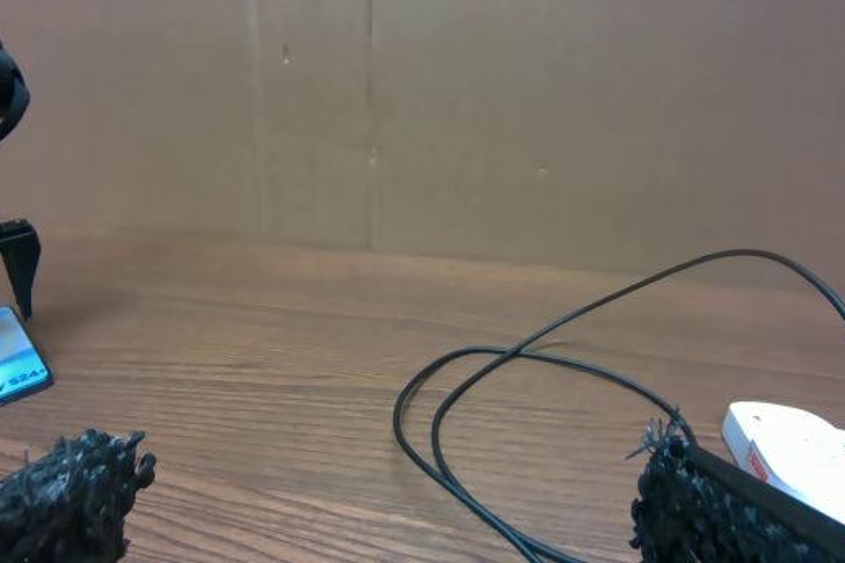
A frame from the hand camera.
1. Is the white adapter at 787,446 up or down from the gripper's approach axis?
Down
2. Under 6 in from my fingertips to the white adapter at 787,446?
No
